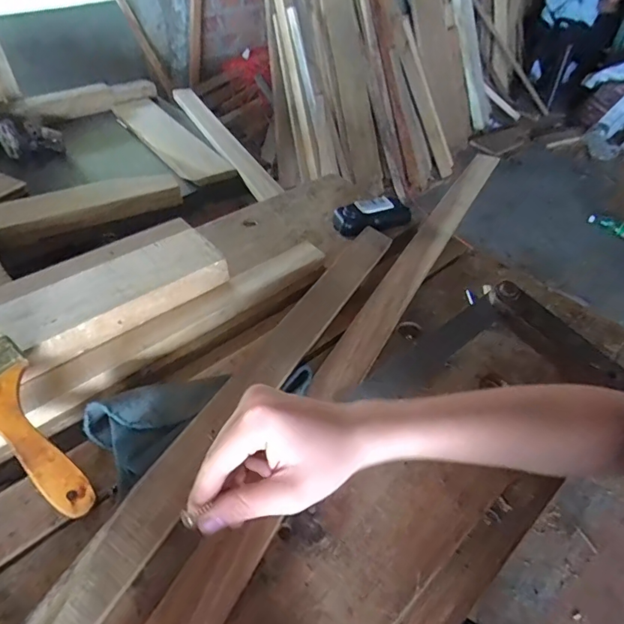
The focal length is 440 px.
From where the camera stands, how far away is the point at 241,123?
7.381ft

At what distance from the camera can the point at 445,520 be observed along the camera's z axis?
34.4 cm

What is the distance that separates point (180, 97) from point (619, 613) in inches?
63.82

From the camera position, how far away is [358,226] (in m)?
0.598

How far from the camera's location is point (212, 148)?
2.991 ft

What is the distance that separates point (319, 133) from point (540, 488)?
1.983m

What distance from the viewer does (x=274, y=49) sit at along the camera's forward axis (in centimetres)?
196.7

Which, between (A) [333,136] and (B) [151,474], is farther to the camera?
(A) [333,136]

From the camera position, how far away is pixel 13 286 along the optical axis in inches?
21.13

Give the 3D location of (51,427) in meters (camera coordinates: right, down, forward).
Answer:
(-0.231, 0.102, 0.395)

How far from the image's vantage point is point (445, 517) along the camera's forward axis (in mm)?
345

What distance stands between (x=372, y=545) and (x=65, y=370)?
306 mm

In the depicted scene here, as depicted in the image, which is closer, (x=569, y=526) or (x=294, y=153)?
(x=569, y=526)

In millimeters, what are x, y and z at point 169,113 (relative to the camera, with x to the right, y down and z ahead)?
(-336, -467, 1048)

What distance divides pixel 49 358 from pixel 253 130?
2.062m

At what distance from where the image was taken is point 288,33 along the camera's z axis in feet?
6.125

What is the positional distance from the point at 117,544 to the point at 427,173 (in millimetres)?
2351

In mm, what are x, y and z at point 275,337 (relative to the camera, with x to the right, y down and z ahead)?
(-37, 26, 453)

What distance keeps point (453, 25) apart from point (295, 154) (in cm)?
118.7

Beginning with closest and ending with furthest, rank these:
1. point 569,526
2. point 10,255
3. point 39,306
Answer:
point 39,306 → point 10,255 → point 569,526

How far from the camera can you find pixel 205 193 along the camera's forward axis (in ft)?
2.794

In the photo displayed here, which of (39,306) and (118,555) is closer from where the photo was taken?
(118,555)

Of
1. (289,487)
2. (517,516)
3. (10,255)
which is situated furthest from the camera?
(10,255)
